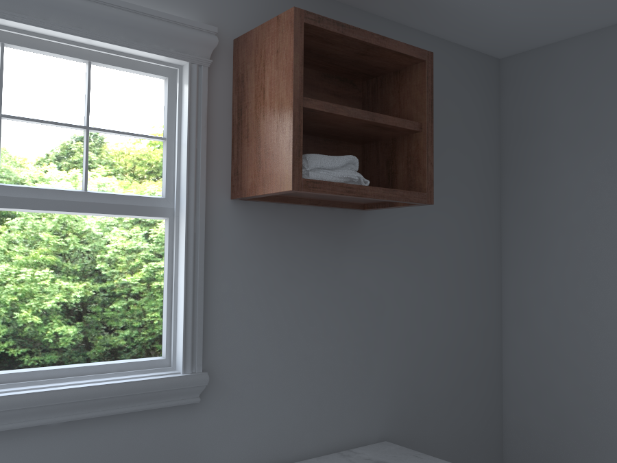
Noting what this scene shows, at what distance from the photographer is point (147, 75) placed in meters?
2.01

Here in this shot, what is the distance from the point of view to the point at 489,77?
121 inches

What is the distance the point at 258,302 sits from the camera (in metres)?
2.17

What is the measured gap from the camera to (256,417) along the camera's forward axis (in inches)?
84.3

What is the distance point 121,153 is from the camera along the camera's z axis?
14.3 m

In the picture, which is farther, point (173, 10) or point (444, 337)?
point (444, 337)

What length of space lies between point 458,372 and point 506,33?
61.9 inches

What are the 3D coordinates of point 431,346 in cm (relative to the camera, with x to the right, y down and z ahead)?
(55, 51, 273)

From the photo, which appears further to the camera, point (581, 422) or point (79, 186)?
point (79, 186)

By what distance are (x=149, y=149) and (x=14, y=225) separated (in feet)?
11.5

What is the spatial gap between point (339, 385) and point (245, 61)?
1269mm

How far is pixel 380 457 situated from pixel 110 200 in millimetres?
1365

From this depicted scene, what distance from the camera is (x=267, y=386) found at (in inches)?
85.7

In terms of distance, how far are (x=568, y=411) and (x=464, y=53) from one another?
1.74 meters

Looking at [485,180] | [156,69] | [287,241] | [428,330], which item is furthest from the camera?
[485,180]

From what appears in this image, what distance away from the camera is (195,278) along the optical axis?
6.54ft

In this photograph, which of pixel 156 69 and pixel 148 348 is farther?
pixel 148 348

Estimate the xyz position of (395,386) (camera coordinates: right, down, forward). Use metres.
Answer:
(0.37, 0.65, 2.58)

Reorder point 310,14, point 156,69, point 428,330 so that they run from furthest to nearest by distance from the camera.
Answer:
point 428,330, point 156,69, point 310,14

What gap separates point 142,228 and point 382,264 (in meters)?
12.2

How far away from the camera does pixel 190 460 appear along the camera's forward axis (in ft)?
6.49

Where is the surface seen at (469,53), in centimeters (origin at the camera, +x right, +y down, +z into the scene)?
(79, -87, 298)

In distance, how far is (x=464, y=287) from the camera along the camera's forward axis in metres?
2.89
